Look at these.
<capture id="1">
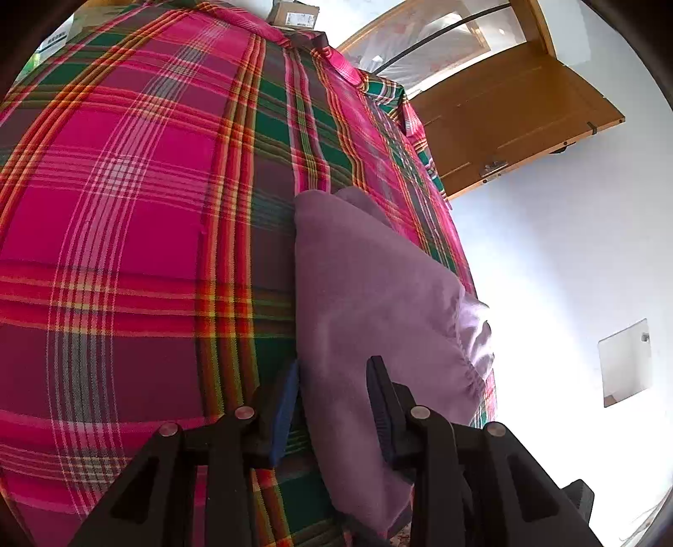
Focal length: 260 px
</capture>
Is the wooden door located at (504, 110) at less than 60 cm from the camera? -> Nope.
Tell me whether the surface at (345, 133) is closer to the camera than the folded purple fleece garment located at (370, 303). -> Nope.
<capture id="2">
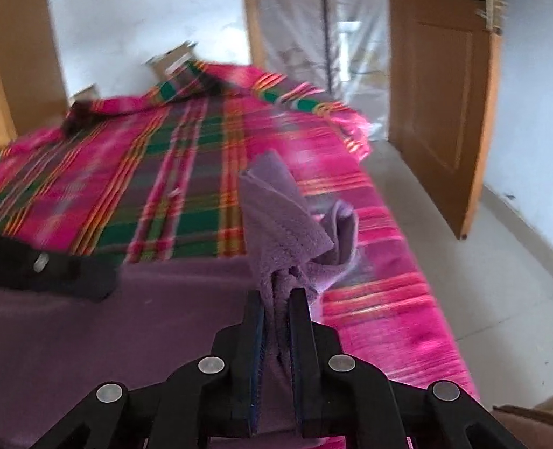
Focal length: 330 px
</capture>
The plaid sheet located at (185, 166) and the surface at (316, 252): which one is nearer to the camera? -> The surface at (316, 252).
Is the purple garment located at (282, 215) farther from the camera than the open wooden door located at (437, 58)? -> Nope.
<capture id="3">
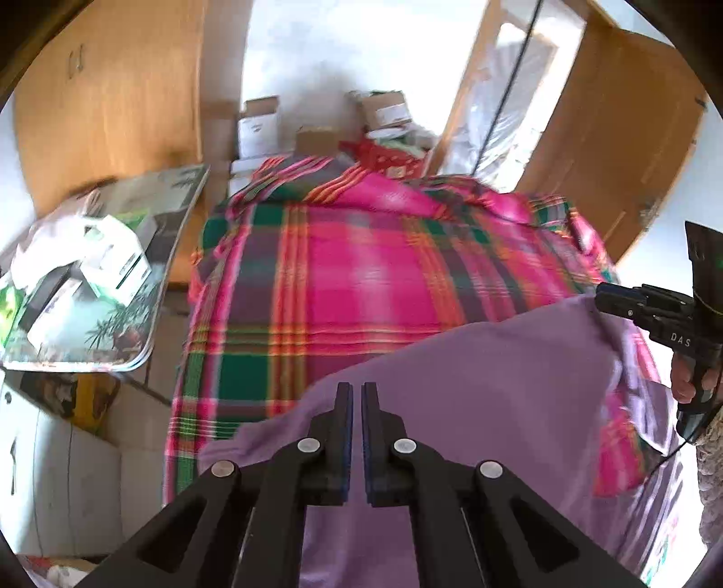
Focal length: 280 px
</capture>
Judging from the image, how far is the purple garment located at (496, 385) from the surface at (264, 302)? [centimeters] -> About 20.2 cm.
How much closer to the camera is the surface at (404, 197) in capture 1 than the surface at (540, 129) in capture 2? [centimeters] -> 57.8 cm.
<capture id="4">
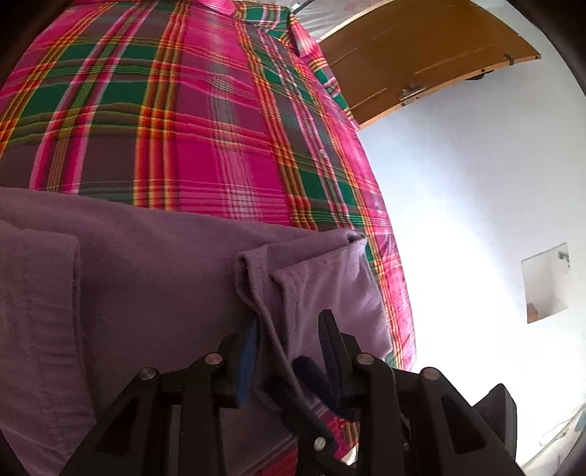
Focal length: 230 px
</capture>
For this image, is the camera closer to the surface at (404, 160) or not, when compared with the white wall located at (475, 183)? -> Nope.
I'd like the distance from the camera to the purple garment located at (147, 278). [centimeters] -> About 9.0 cm.
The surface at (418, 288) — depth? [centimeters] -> About 127.0 cm.
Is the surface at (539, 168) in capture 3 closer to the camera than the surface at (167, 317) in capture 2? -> Nope.
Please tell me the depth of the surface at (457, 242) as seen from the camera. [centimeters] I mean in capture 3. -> About 32.9 cm.
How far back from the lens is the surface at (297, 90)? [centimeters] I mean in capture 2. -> About 54.3 cm.
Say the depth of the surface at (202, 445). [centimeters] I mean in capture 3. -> About 14.6 cm.
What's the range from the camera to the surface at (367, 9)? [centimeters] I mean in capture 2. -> About 158.6 cm.
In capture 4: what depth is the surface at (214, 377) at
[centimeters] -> About 7.1 cm.
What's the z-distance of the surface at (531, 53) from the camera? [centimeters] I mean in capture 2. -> About 84.2 cm.
